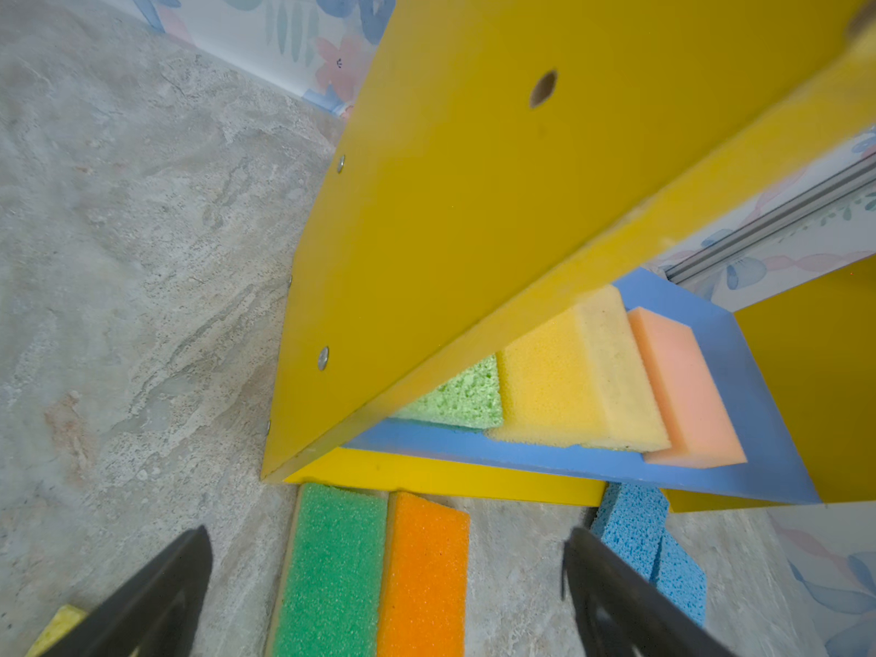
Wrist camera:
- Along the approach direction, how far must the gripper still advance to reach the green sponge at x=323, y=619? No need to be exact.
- 0.07 m
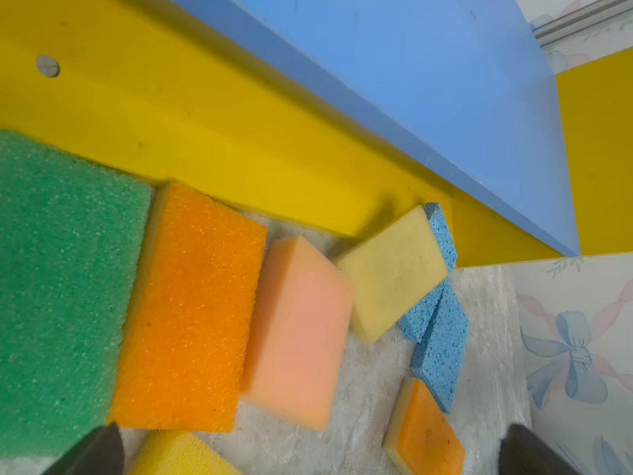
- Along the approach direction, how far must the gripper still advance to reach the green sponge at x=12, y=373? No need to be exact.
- 0.05 m
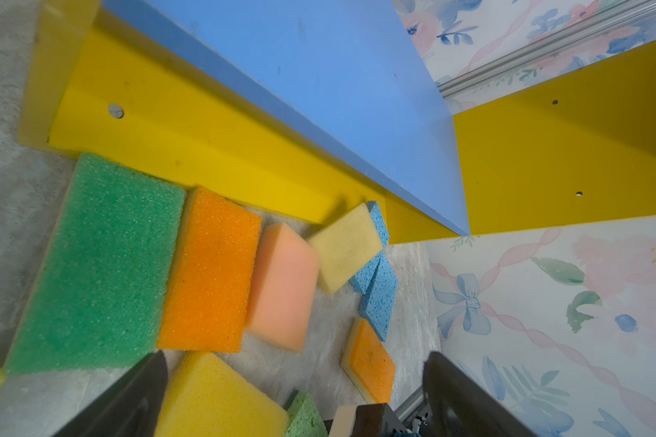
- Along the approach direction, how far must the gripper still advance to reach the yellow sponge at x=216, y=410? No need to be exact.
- 0.06 m
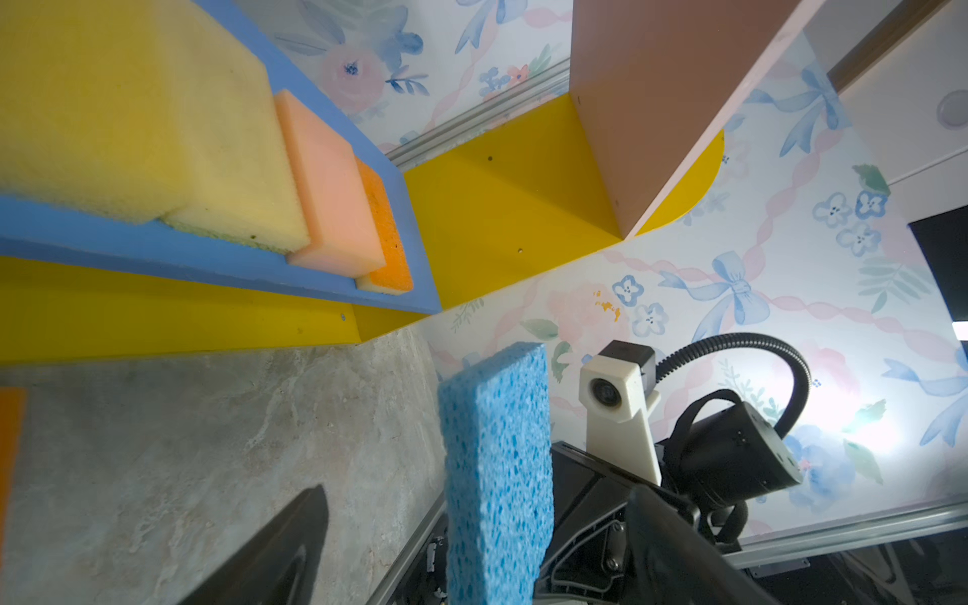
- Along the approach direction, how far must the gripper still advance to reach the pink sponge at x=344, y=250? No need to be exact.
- 0.16 m
